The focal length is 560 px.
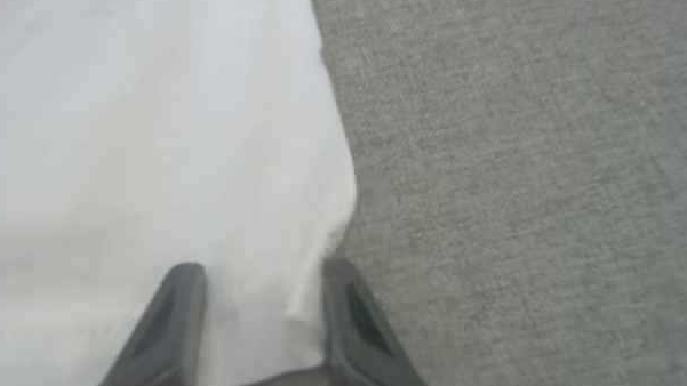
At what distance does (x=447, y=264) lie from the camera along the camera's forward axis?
4.14 inches

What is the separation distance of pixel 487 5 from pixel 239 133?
0.205ft

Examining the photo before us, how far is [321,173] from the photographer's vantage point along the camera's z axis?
0.377ft

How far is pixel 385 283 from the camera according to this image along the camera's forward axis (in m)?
0.104

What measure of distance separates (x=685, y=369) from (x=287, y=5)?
10.9 cm

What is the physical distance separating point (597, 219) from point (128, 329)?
91mm

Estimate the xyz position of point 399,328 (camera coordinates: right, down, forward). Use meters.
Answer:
(0.010, 0.024, 0.099)

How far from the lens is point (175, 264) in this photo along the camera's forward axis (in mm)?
106

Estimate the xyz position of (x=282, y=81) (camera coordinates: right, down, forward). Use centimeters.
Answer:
(-1.3, -2.4, 12.4)

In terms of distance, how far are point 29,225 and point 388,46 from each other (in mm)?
83

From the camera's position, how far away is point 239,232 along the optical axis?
109mm

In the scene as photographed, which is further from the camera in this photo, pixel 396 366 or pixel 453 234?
pixel 453 234

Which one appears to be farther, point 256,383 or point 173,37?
point 173,37

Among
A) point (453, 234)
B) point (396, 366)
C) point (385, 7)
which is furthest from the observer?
point (385, 7)

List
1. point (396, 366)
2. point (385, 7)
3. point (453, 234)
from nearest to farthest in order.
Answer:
1. point (396, 366)
2. point (453, 234)
3. point (385, 7)

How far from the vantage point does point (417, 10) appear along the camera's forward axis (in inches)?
5.22

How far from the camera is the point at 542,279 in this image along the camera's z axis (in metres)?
0.105

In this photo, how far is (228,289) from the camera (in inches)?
4.11

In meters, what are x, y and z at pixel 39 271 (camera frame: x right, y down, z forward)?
(-0.059, 0.015, 0.101)

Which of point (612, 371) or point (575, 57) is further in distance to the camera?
point (575, 57)

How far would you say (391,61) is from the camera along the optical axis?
12.5 cm

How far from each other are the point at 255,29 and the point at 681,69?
0.296 ft

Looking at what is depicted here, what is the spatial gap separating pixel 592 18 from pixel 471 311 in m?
0.072
